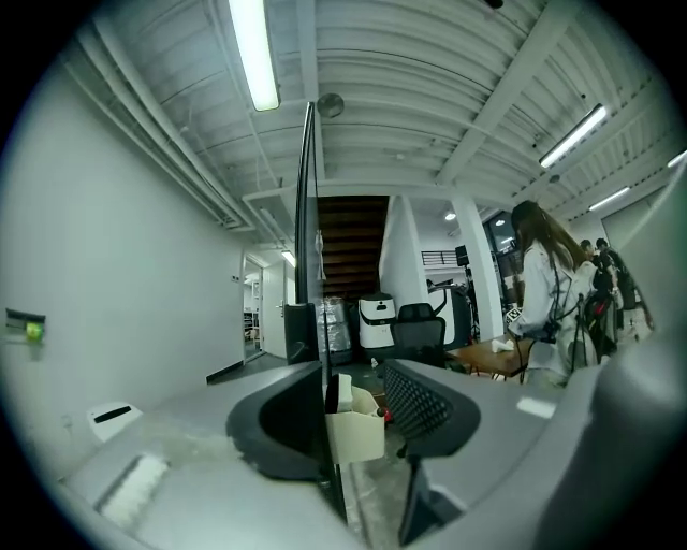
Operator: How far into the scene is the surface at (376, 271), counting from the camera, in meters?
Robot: 3.24
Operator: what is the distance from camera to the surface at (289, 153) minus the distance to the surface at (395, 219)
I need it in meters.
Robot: -0.81
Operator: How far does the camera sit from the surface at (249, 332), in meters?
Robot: 3.46
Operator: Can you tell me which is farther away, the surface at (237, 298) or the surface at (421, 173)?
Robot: surface at (237, 298)
